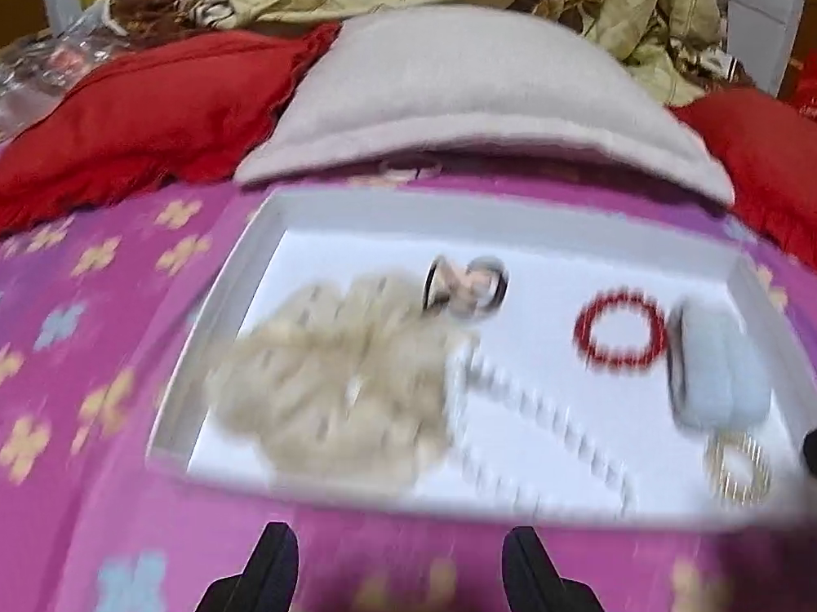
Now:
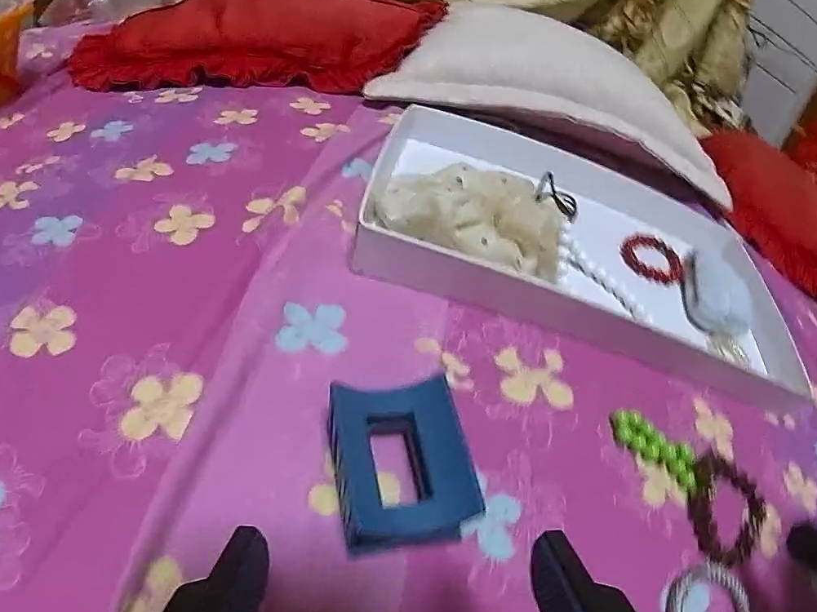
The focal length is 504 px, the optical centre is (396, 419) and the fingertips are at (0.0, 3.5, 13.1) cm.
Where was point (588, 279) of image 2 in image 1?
[512, 415]
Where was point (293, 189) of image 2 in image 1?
[122, 374]
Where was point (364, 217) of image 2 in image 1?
[157, 436]
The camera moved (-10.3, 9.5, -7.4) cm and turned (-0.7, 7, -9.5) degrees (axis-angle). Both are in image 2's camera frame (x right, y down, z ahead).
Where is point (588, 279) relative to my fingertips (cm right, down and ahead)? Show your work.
In image 1: (512, 415)
Lens distortion: too large to triangulate
Depth by eye: about 31.8 cm
Right of the camera: about 13.1 cm
Down from the camera: about -9.6 cm
From the fingertips = (right, down, depth) - fingertips = (13.1, -9.6, 31.8) - (0.0, 3.5, 13.1) = (13.1, -13.1, 18.7) cm
Between the fingers? no
